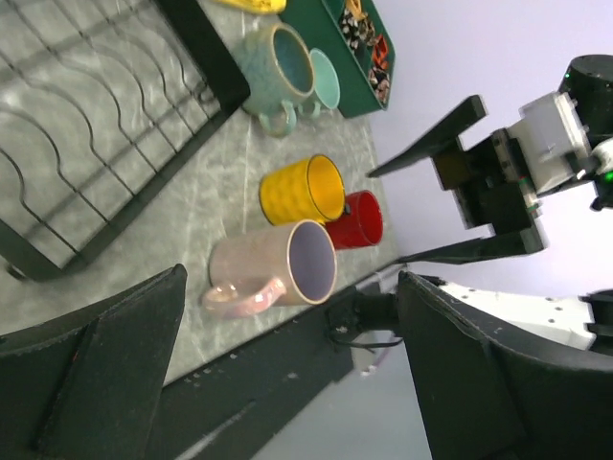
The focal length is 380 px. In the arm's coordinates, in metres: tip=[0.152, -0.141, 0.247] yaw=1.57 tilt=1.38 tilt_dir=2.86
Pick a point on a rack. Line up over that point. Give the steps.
Rack: at (118, 88)
Going straight down, the gripper lands at: (45, 317)
Gap right in the picture ≈ 0.012 m
Gap up in the picture ≈ 0.221 m
Picture right, in the arm's axes = (cos(yaw), sin(yaw)) = (cos(1.57), sin(1.57)) = (0.001, 1.000)
Picture up, in the arm's axes = (-sin(yaw), cos(yaw)) = (-1.000, 0.001)
Move = gap right * picture right + gap up * picture up = 0.012 * (0.001, 1.000) + 0.221 * (-1.000, 0.001) = (-0.221, 0.012) m
Goal = tip + move = (0.152, -0.141) + (-0.221, 0.012) = (-0.069, -0.129) m
Length of the move = sqrt((-0.221)^2 + 0.012^2) = 0.221 m
Already lined up (within 0.02 m)? 0.221 >= 0.02, so no
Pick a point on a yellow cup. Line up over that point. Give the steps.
Yellow cup: at (307, 189)
Going straight down, the gripper lands at: (45, 317)
Gap right in the picture ≈ 0.216 m
Gap up in the picture ≈ 0.171 m
Picture right, in the arm's axes = (cos(yaw), sin(yaw)) = (cos(1.57), sin(1.57)) = (0.001, 1.000)
Picture up, in the arm's axes = (-sin(yaw), cos(yaw)) = (-1.000, 0.001)
Move = gap right * picture right + gap up * picture up = 0.216 * (0.001, 1.000) + 0.171 * (-1.000, 0.001) = (-0.171, 0.216) m
Goal = tip + move = (0.152, -0.141) + (-0.171, 0.216) = (-0.019, 0.075) m
Length of the move = sqrt((-0.171)^2 + 0.216^2) = 0.275 m
Already lined up (within 0.02 m)? 0.275 >= 0.02, so no
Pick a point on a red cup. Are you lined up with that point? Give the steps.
Red cup: at (358, 229)
Going straight down, the gripper lands at: (45, 317)
Gap right in the picture ≈ 0.346 m
Gap up in the picture ≈ 0.160 m
Picture right, in the arm's axes = (cos(yaw), sin(yaw)) = (cos(1.57), sin(1.57)) = (0.001, 1.000)
Picture up, in the arm's axes = (-sin(yaw), cos(yaw)) = (-1.000, 0.001)
Move = gap right * picture right + gap up * picture up = 0.346 * (0.001, 1.000) + 0.160 * (-1.000, 0.001) = (-0.160, 0.346) m
Goal = tip + move = (0.152, -0.141) + (-0.160, 0.346) = (-0.008, 0.205) m
Length of the move = sqrt((-0.160)^2 + 0.346^2) = 0.381 m
Lined up (within 0.02 m)? 0.381 >= 0.02, so no
